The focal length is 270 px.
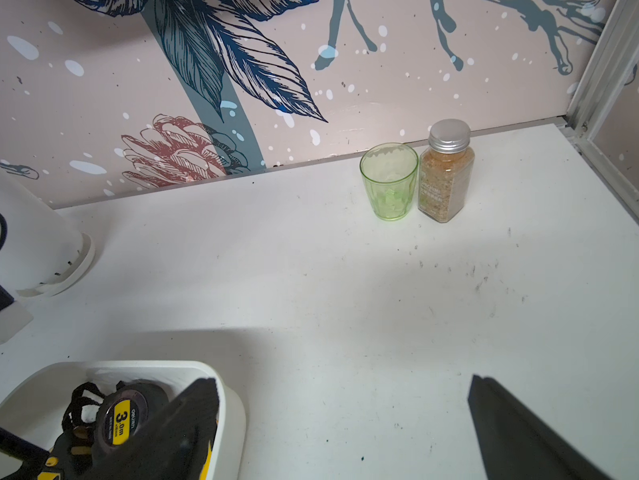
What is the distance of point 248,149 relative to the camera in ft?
1.79

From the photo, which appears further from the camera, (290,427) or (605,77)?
(605,77)

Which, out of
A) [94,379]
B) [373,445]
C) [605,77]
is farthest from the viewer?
[605,77]

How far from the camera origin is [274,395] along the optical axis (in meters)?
0.29

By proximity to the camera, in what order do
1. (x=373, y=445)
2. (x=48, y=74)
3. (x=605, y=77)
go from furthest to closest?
1. (x=48, y=74)
2. (x=605, y=77)
3. (x=373, y=445)

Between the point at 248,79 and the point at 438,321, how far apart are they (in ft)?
1.49

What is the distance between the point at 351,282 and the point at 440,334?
116 mm

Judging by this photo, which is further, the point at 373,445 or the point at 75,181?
the point at 75,181

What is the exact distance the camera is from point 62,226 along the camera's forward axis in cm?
45.8

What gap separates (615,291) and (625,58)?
0.33m

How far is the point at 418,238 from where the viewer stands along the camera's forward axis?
352mm

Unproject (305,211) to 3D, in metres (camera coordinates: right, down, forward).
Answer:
(-0.020, -0.044, 0.434)

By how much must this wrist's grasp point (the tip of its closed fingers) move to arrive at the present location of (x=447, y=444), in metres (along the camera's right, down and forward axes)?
(0.103, 0.116, 0.131)

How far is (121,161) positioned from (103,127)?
0.07 m

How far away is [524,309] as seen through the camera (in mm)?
269

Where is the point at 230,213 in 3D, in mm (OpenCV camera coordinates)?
(-150, -42, 475)

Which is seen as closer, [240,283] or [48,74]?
[240,283]

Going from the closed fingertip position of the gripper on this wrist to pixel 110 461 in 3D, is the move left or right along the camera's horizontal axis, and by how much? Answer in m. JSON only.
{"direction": "left", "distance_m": 0.056}

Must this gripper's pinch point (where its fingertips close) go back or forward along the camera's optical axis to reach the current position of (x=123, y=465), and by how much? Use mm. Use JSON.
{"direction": "back", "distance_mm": 30}

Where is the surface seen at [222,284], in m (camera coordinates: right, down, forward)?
(-0.134, 0.058, 0.392)

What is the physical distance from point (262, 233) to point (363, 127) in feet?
0.86

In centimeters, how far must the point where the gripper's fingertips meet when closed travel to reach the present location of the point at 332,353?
21.2

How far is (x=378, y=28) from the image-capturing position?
39.6cm

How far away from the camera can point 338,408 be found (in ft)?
0.87

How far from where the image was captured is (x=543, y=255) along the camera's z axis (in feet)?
0.97

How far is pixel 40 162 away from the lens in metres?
0.60
